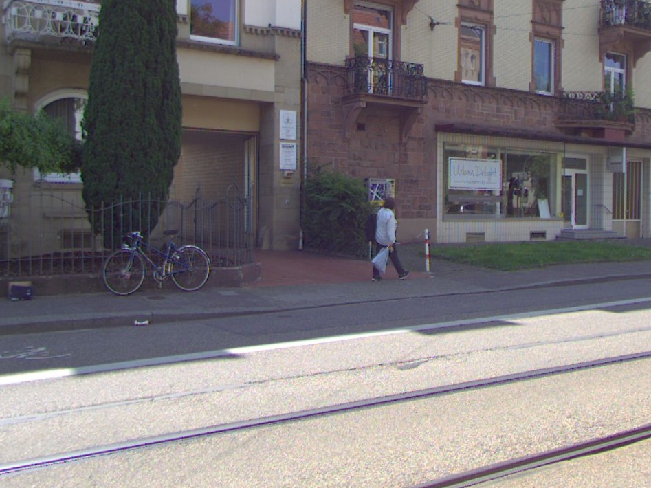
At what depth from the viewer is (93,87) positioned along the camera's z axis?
11.0m

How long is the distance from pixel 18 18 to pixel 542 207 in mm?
17929

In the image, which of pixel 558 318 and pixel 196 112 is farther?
pixel 196 112

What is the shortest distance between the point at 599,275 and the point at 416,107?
302 inches

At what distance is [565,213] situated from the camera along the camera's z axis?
83.9ft

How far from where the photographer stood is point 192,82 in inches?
670

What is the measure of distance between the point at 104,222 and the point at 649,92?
2399 cm

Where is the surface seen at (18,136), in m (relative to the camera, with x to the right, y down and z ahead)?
(-4.66, -1.58, 10.34)

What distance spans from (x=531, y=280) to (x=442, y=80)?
9920 mm

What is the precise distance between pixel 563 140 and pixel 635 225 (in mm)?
5775

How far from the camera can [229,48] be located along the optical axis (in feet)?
56.6

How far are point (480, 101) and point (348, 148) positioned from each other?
5539 millimetres

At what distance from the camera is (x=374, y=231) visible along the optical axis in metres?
12.9

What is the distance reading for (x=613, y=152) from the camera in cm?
2523

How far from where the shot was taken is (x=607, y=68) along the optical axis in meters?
26.0

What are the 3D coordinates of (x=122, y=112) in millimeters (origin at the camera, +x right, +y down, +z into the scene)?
(-3274, -2048, 10937)

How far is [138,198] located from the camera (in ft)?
36.6

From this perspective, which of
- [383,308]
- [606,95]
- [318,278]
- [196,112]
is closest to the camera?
[383,308]

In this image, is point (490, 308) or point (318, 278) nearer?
point (490, 308)

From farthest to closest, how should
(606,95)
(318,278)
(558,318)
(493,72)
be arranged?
(606,95), (493,72), (318,278), (558,318)

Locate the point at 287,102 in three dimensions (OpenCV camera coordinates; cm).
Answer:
(-103, -375, 1839)

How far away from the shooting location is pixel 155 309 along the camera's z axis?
910 cm
